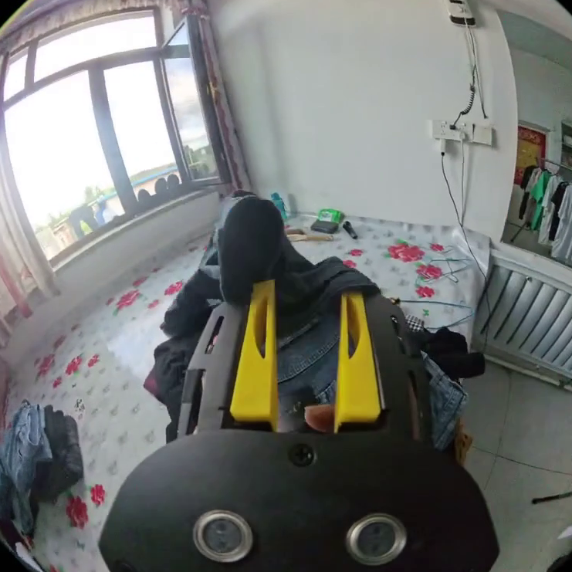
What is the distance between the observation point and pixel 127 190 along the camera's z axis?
156.6 cm

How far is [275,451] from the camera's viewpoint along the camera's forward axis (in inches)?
1.79

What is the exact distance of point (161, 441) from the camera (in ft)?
1.715

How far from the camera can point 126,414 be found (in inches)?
23.74

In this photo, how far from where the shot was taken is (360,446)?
4.5cm

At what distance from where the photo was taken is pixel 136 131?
1.410 metres

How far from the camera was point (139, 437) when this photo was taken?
20.98 inches

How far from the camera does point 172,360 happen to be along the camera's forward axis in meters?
0.587
